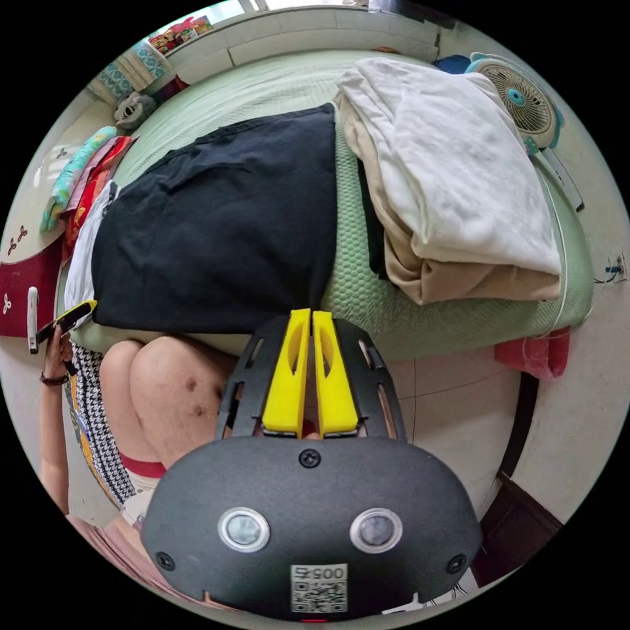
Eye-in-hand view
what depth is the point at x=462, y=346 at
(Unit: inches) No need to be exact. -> 8 in
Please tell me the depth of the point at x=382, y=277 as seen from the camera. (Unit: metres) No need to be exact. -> 0.14 m
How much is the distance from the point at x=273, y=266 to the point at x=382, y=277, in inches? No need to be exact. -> 4 in
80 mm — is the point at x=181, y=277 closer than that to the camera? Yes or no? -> no
